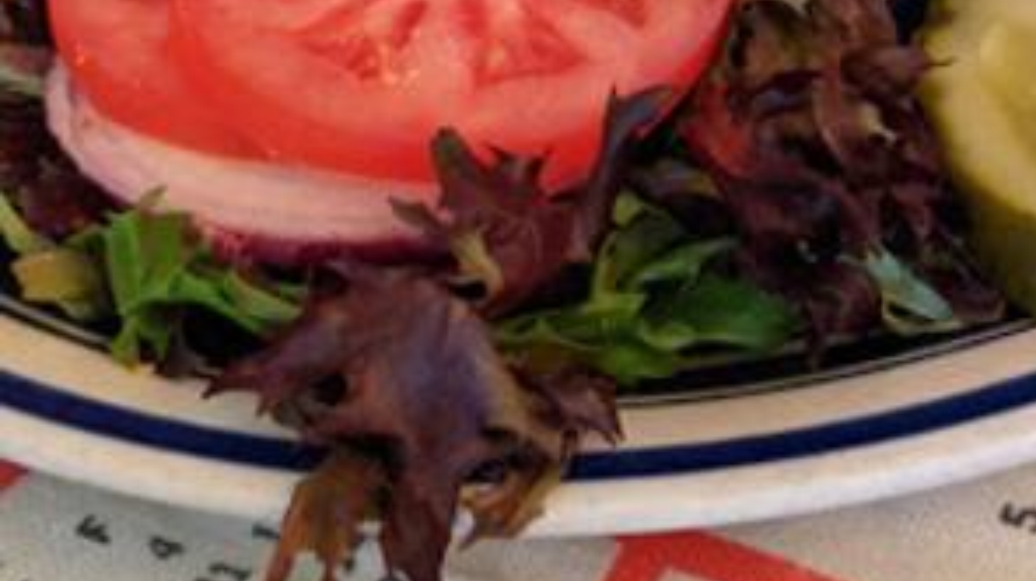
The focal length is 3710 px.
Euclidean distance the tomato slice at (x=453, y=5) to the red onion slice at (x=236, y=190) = 3 cm
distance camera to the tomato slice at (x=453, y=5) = 43 cm
